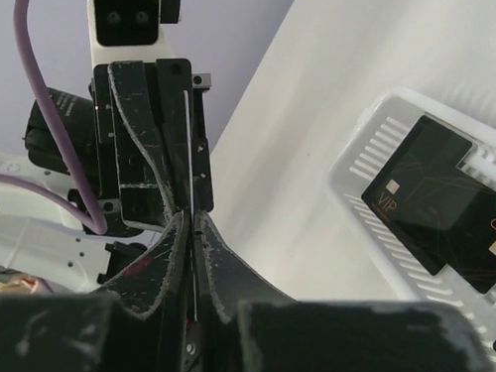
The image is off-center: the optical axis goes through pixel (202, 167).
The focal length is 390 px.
Provide the 3D position vector of the thin credit card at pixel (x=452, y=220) in the camera's frame, axes x right, y down, z forward, in m.
(0.169, 0.036, 0.259)
